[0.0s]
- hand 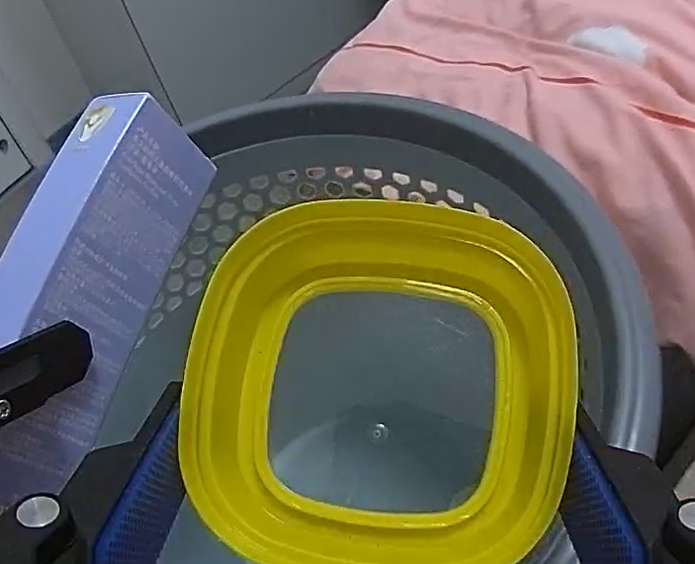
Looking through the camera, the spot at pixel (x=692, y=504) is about 7 centimetres away.
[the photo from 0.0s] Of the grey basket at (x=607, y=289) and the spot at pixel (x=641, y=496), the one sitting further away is the grey basket at (x=607, y=289).
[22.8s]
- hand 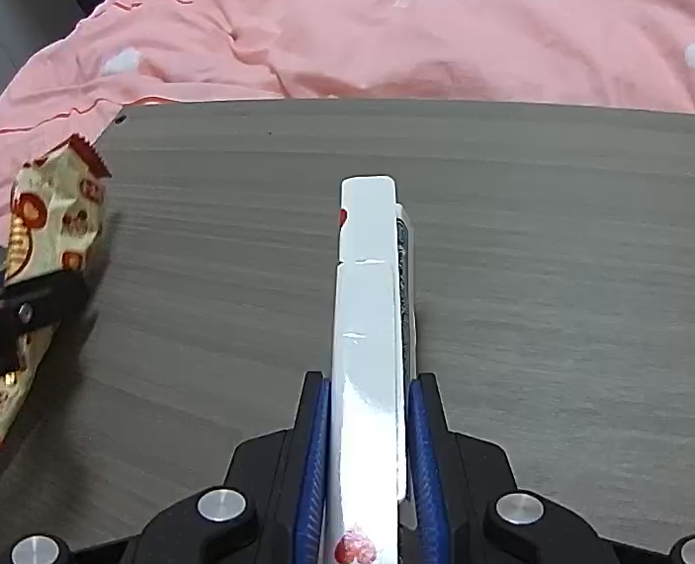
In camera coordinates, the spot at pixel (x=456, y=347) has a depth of 17 centimetres.
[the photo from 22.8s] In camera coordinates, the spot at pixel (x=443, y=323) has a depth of 18 centimetres.
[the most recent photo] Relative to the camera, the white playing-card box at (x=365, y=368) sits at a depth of 12 centimetres.
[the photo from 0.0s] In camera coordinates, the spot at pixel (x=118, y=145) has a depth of 17 centimetres.
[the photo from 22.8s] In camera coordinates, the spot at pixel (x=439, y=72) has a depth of 39 centimetres.
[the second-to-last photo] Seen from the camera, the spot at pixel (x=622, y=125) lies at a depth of 38 centimetres.
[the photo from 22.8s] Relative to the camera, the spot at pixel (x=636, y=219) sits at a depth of 18 centimetres.
